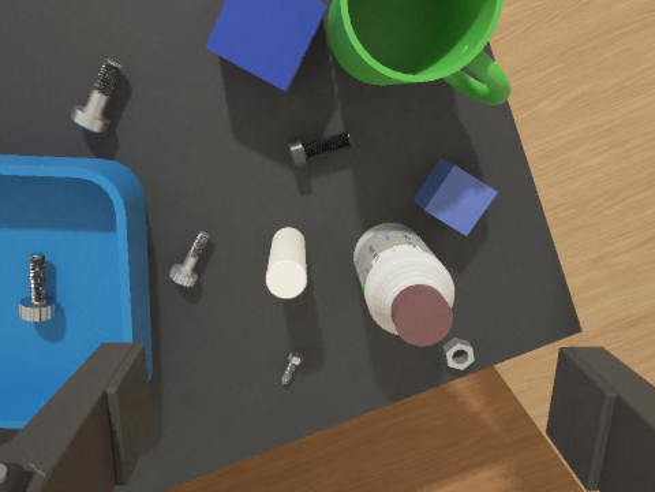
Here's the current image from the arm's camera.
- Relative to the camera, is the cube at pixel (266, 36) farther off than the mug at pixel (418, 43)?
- nope
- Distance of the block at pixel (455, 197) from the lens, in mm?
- 331 mm
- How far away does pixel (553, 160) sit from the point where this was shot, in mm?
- 1288 mm
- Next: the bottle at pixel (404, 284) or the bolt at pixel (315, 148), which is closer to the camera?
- the bottle
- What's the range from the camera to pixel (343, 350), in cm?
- 39.4 cm
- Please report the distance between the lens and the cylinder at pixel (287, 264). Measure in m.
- 0.293 m
